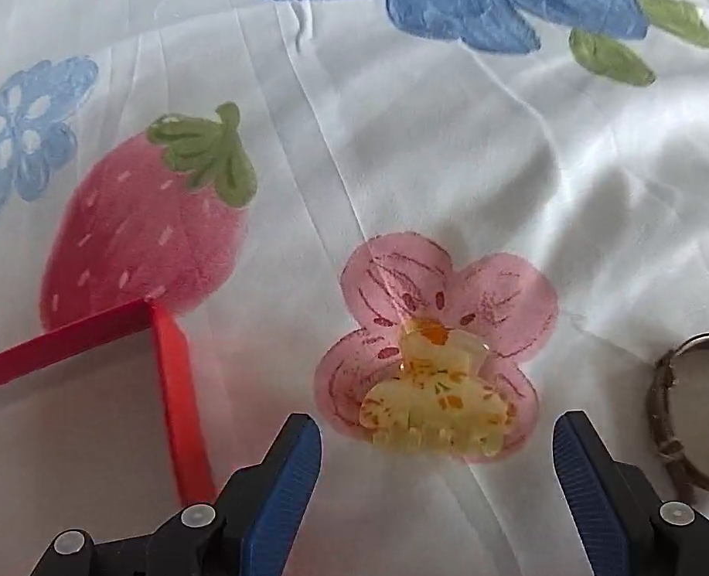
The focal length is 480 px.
direct distance the spot at pixel (388, 375)–the spot at pixel (662, 178) (inches) = 5.2
the spot at pixel (100, 48) farther than the spot at pixel (519, 131) by (inches) = 1.9
depth to the spot at pixel (36, 188) (inches) = 7.6
camera range to the spot at pixel (376, 230) (inches) = 6.1
lens-to-spot at pixel (453, 494) distance (inches) = 4.5
farthest of the spot at pixel (388, 375) and the spot at pixel (662, 178) = spot at pixel (662, 178)
